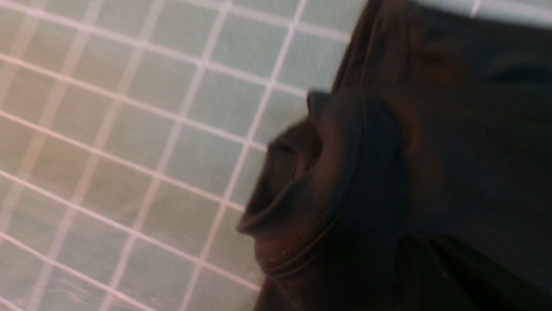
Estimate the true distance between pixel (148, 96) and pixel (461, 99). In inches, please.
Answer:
7.8 in
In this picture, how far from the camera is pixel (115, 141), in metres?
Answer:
0.268 m.
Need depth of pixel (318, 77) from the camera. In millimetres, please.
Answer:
238 mm.
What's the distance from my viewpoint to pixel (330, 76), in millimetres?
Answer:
That's 235 mm.
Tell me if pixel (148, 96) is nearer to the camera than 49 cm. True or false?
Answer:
True.
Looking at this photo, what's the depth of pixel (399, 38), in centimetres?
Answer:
That's 22.6 cm.
